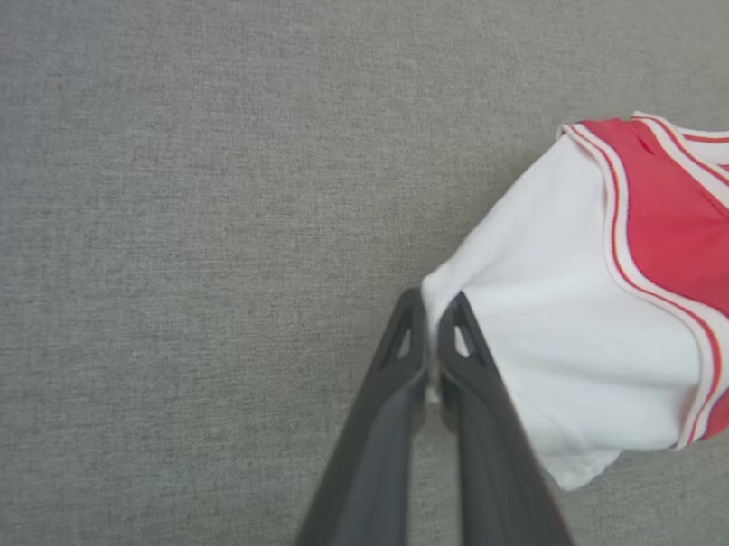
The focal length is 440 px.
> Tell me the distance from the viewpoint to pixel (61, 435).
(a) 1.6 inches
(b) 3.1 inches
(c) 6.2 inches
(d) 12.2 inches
c
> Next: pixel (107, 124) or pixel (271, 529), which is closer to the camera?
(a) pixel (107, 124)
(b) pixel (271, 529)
b
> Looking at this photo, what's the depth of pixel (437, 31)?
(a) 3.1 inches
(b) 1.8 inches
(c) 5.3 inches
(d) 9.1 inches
d
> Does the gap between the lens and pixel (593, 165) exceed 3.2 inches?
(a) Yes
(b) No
a
